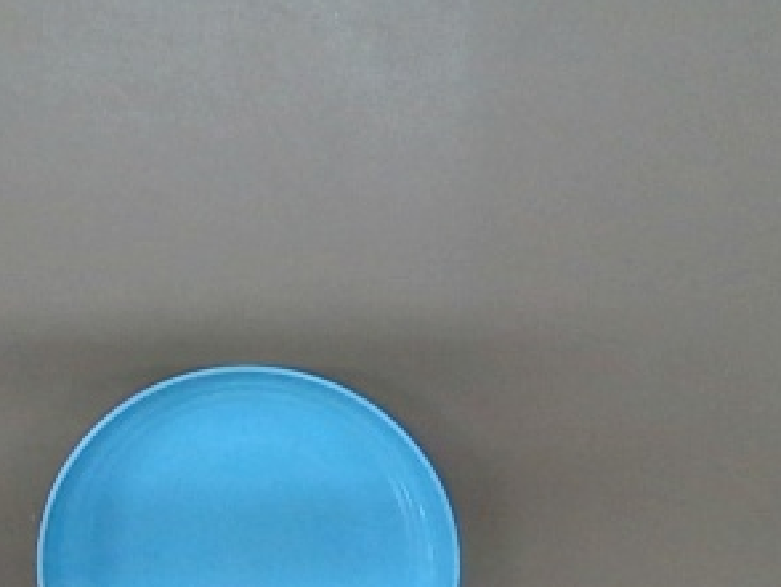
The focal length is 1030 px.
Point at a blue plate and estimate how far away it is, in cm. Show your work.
Position in the image: (248, 537)
Edge pixels: (38, 564), (458, 564)
Size in pixels = 458 − 38 = 420 px
Actual size ≈ 19.7 cm
Depth = focal length × actual size ÷ size in pixels = 1030 × 19.7 ÷ 420 = 48.3 cm
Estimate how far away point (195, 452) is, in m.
0.493
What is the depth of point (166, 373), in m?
0.489
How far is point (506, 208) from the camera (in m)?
0.472
